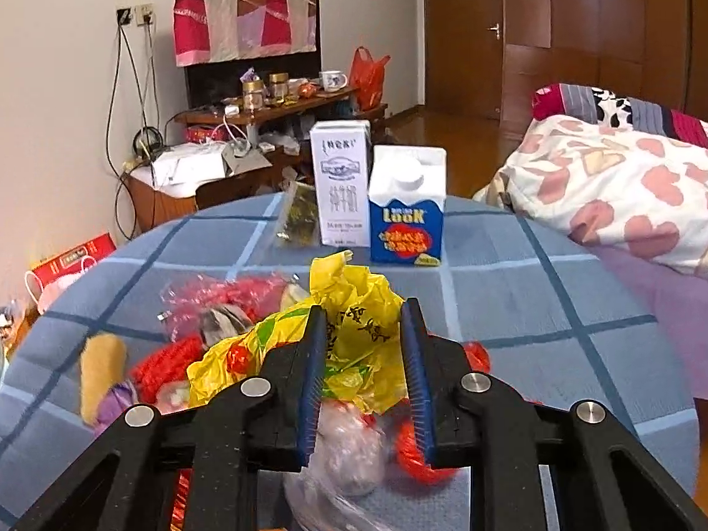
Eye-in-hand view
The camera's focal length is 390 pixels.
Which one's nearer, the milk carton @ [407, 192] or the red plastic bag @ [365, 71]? milk carton
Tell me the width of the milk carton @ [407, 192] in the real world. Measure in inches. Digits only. 2.8
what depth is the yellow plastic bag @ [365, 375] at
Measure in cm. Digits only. 11.8
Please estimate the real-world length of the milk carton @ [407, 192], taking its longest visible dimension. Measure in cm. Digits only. 11.6
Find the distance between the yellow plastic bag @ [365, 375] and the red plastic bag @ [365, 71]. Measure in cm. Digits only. 211.7
